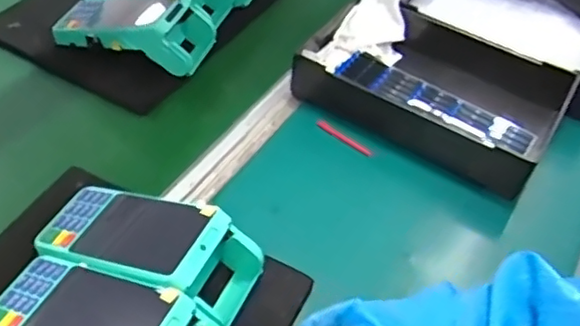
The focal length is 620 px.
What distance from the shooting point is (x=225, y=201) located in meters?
0.680

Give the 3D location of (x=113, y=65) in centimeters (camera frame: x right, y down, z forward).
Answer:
(-18.8, -10.4, 64.3)

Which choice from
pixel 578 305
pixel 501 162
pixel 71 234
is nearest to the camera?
pixel 578 305

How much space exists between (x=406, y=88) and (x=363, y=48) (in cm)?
7.8

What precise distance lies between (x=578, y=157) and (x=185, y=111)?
423mm

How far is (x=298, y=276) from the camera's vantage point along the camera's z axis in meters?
0.506

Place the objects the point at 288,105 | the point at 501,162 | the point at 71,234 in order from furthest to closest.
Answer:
1. the point at 288,105
2. the point at 501,162
3. the point at 71,234

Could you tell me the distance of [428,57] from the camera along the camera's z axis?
28.30 inches

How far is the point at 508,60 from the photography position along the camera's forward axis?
2.225ft

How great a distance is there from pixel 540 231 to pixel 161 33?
472 mm

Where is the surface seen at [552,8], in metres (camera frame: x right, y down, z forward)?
(0.302, -0.179, 0.734)

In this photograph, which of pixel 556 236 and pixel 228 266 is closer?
pixel 228 266

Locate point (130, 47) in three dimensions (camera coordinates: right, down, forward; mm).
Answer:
(-171, -124, 648)

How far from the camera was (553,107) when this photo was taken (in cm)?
68.6

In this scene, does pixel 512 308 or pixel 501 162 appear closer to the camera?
pixel 512 308

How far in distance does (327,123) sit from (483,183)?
0.525ft

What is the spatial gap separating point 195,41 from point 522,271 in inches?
18.02

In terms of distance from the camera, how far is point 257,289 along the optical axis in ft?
1.598

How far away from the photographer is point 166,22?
0.632 metres

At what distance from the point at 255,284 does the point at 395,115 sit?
0.228 m

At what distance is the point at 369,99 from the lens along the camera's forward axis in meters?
0.611

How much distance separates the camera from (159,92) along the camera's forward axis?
64.8 cm

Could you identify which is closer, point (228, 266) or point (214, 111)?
point (228, 266)
